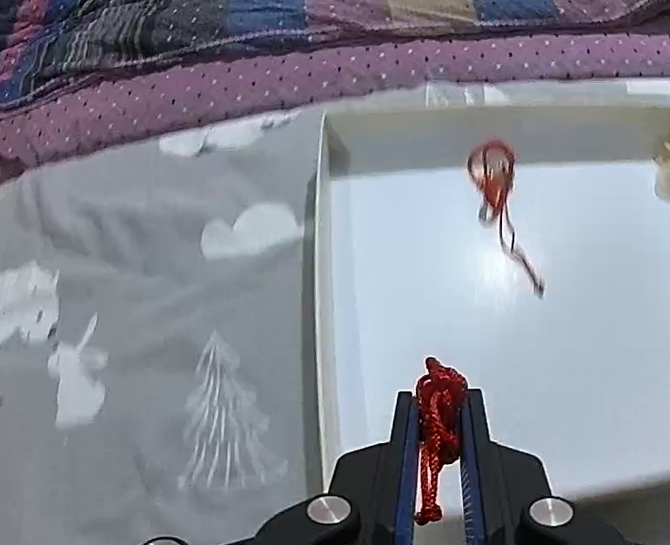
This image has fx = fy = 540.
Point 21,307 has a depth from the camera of 0.31 meters.
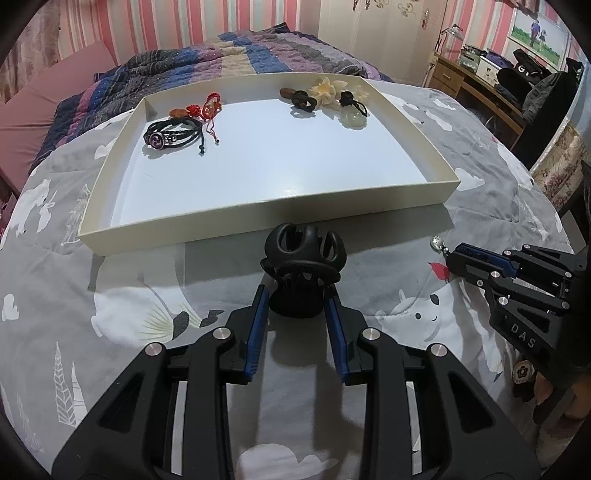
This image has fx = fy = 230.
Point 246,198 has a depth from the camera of 0.18 meters.
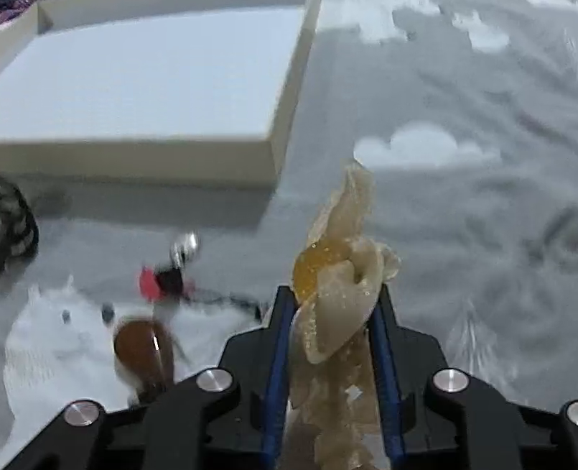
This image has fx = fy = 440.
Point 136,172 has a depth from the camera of 0.24 meters.
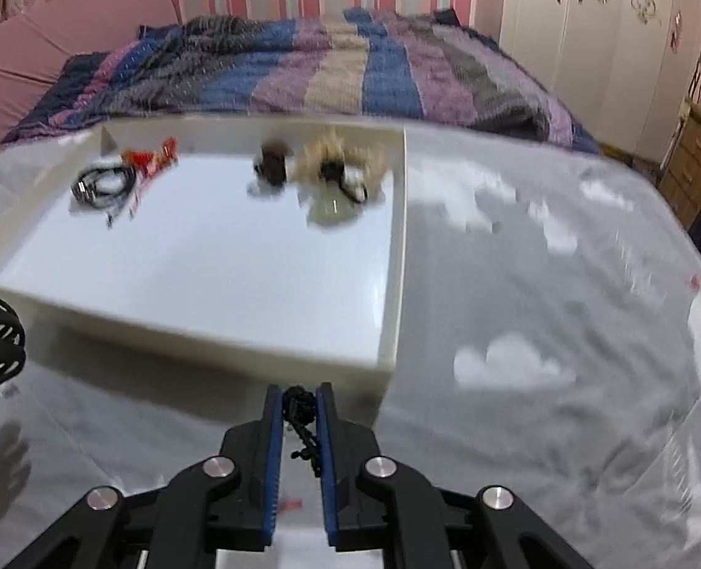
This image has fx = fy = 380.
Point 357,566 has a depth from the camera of 0.14 meters.
